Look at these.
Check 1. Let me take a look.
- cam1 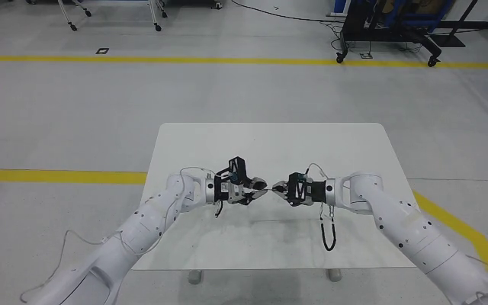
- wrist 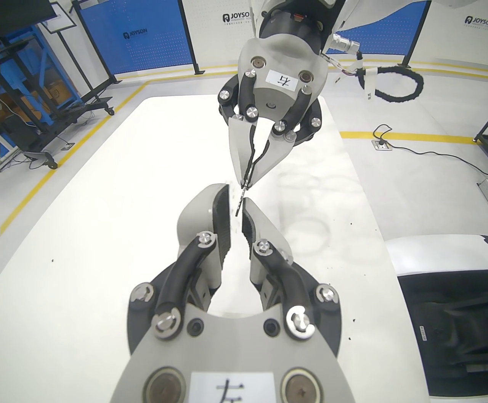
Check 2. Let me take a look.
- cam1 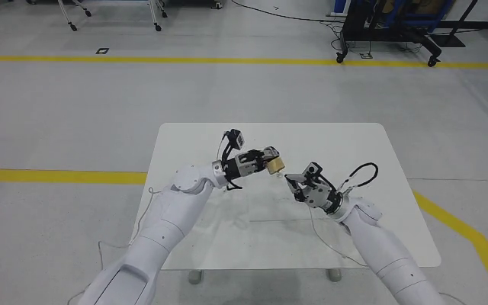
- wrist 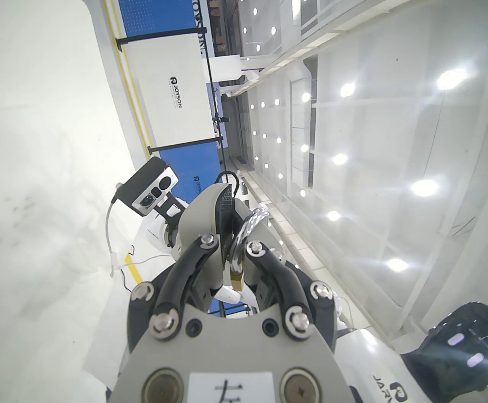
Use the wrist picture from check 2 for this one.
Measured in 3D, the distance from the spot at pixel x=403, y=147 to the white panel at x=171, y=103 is 6.30m.
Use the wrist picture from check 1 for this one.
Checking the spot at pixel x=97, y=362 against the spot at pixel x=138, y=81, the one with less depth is the spot at pixel x=97, y=362.
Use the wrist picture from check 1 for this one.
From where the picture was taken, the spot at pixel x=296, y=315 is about 0.06m away.
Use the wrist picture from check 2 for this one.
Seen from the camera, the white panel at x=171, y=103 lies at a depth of 2.74m.
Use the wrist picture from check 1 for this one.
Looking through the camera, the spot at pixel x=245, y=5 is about 2.13m away.
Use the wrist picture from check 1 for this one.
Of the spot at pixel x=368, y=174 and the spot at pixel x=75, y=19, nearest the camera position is the spot at pixel x=368, y=174.
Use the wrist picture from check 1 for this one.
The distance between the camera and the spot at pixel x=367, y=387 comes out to 0.16m.
